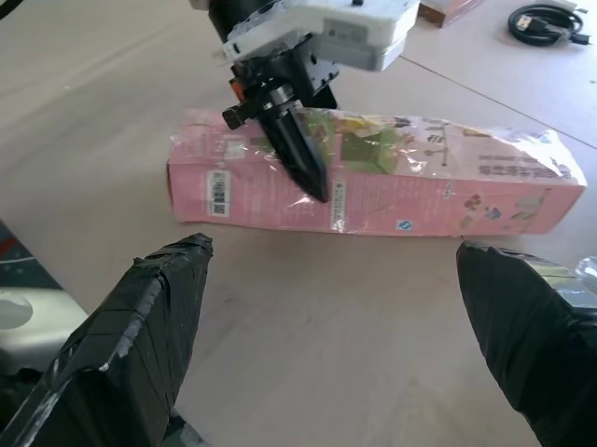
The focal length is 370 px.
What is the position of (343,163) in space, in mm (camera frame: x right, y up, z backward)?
(29, 35, -214)

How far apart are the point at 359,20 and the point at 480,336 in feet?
0.415

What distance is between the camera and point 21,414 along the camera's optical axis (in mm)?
51

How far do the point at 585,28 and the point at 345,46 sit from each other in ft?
1.269

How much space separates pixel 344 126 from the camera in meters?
0.217

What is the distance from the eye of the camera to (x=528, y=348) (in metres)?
0.069

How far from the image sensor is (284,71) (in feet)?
0.606

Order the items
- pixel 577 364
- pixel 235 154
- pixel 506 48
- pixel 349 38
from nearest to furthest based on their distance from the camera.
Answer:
1. pixel 577 364
2. pixel 349 38
3. pixel 235 154
4. pixel 506 48

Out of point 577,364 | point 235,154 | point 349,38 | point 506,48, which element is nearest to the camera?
point 577,364

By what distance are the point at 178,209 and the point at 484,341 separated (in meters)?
0.194

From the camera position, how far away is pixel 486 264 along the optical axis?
0.085 metres

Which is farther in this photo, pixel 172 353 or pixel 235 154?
pixel 235 154

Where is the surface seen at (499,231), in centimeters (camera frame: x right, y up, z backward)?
(13.3, -0.5, -23.5)

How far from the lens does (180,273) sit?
79 millimetres

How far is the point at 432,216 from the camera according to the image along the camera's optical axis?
0.229 metres

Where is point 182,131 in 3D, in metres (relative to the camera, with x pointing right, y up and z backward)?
(-0.069, 0.057, -0.227)

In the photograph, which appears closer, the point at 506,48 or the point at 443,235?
the point at 443,235

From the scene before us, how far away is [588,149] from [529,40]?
0.498 ft

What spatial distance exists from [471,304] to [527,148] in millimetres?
173

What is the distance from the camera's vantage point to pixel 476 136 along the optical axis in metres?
0.221

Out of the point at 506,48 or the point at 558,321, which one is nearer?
the point at 558,321

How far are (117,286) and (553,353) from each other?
79 mm

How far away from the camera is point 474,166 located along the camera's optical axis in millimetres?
215
